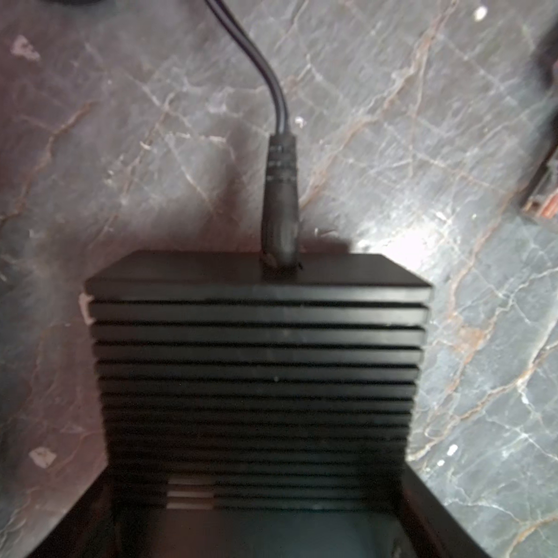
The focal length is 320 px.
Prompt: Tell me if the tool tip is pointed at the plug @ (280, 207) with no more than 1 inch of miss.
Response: no

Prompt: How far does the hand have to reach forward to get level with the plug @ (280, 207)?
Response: approx. 6 millimeters

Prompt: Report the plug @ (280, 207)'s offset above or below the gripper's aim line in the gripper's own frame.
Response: 70 millimeters up

